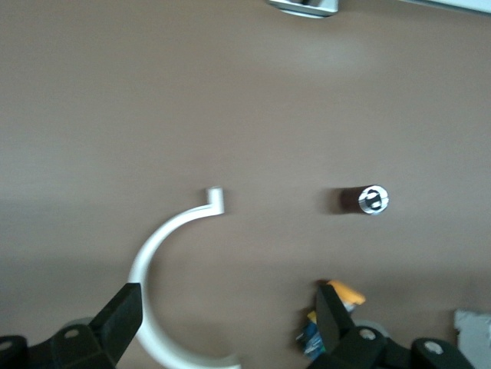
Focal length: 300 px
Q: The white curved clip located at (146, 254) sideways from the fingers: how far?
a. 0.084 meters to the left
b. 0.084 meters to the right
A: a
